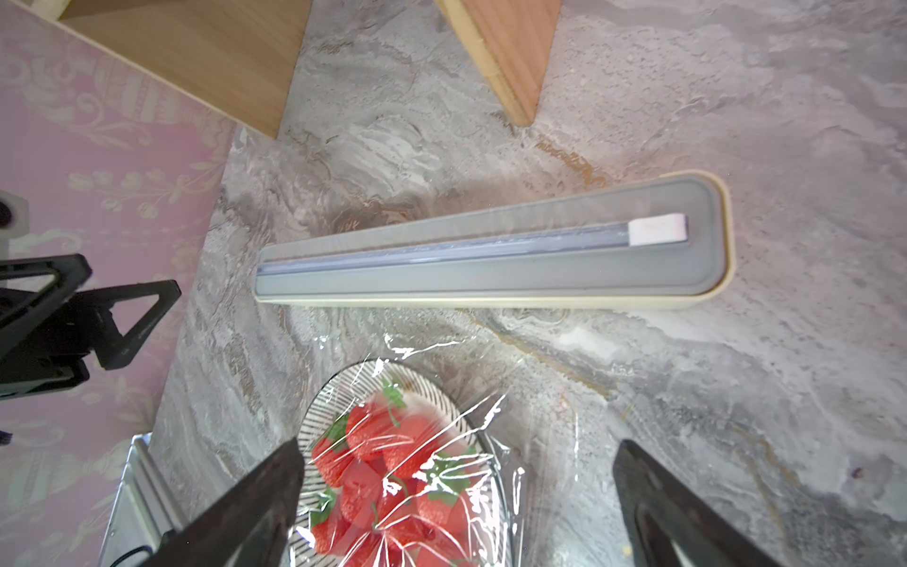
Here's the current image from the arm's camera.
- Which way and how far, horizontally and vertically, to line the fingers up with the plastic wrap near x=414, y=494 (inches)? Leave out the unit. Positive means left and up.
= (1.1, -4.7)
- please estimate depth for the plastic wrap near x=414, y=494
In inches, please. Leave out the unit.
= 8.0
